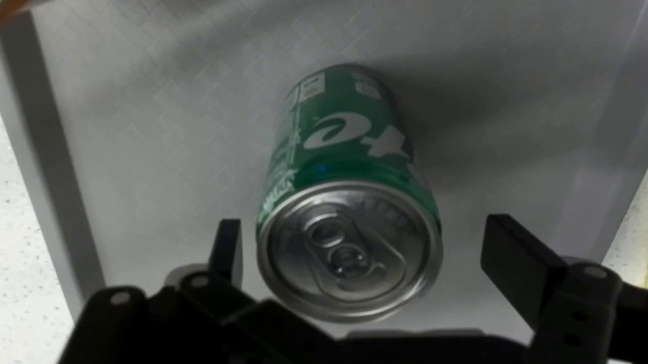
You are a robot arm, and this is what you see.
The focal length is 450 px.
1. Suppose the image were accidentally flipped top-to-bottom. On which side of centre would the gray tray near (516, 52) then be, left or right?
right
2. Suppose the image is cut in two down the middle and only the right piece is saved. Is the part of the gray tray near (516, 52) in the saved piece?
yes
